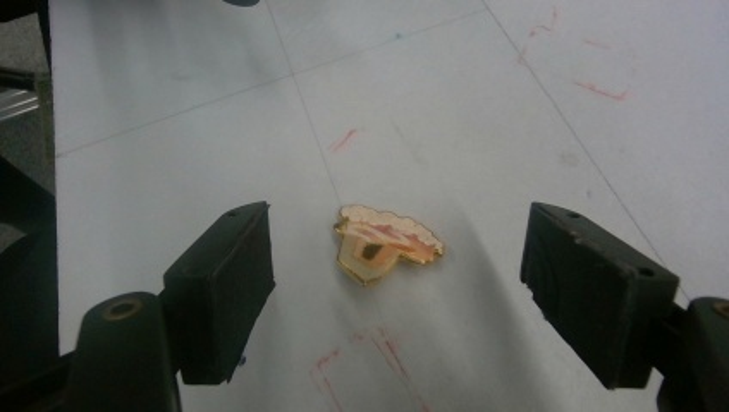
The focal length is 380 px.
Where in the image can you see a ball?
no ball in this image
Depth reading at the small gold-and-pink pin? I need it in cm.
12.2
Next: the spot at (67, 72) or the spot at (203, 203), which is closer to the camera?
spot at (203, 203)
